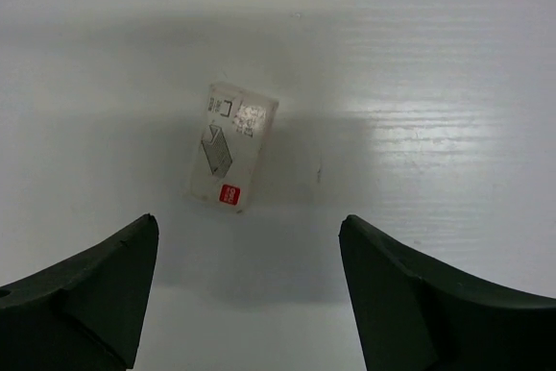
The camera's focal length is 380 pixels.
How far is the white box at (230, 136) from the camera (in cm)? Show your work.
Actual size: about 5.4 cm
Edge pixels: (211, 202), (245, 89)
Size in the image = sqrt((245 - 211)^2 + (202 - 89)^2) = 118 px
Depth = focal length * actual size / size in the image = 380 * 5.4 / 118 = 17.4 cm
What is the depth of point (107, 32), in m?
0.184
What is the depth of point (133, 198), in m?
0.196
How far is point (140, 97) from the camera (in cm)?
18.7
